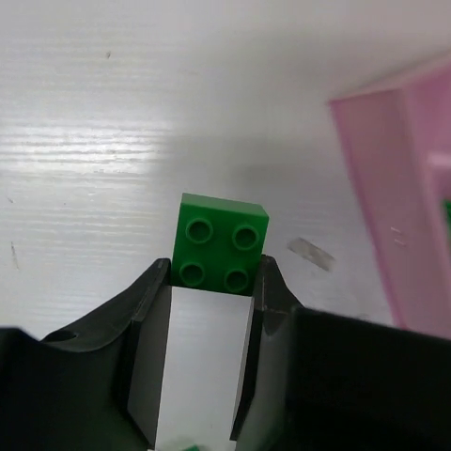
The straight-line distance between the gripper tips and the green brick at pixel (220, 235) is 2.7 cm.
